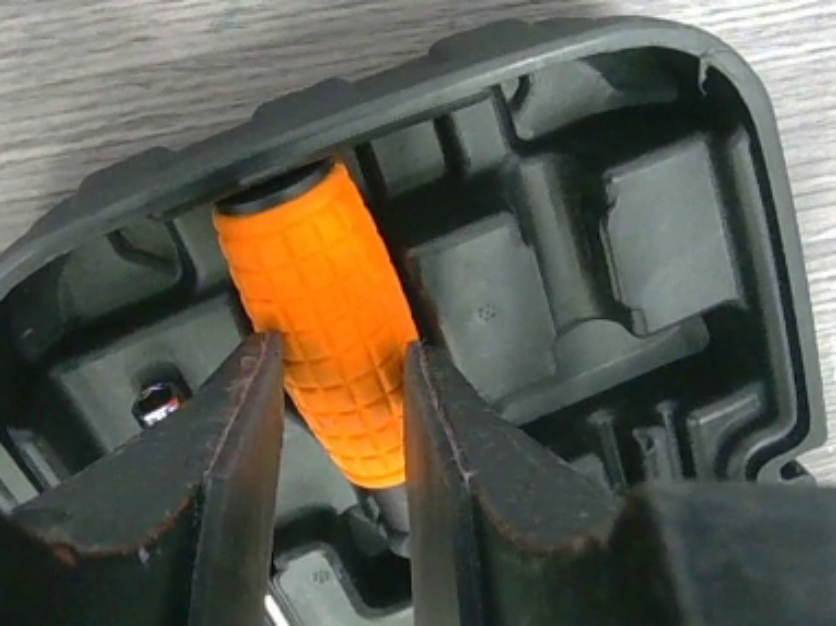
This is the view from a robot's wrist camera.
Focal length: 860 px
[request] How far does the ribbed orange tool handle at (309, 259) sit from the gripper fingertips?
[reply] 0.020 metres.
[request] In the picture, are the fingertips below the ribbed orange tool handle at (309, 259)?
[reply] Yes.
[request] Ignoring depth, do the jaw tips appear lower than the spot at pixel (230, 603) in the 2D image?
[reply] No.
